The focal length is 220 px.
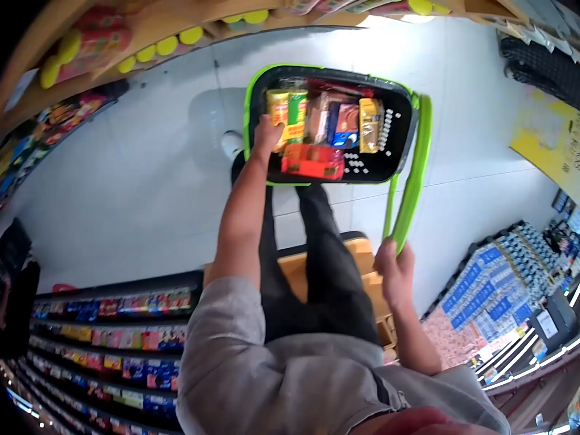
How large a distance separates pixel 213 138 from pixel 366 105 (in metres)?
0.669

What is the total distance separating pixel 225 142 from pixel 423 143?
0.866 m

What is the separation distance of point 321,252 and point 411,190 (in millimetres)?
418

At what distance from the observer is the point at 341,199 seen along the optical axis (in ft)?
4.228

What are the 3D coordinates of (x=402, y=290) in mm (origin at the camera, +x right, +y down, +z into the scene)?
(171, 112, 300)

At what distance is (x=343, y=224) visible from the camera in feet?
4.471

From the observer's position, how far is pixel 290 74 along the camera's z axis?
1.631 ft

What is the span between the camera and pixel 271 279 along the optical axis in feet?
1.750

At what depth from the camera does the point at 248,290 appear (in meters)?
0.278

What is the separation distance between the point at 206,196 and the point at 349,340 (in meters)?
0.926

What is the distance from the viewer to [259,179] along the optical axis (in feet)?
1.460

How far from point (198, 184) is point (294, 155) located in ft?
1.915

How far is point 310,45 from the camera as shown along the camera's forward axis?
2.398 feet

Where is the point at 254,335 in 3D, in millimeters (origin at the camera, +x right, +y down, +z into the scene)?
(-44, 140, 238)

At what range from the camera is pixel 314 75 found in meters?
0.505

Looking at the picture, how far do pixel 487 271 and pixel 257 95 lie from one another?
2.505m

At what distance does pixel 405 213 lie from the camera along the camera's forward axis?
280 millimetres

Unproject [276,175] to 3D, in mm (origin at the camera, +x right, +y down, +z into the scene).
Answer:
(-43, -134, 707)
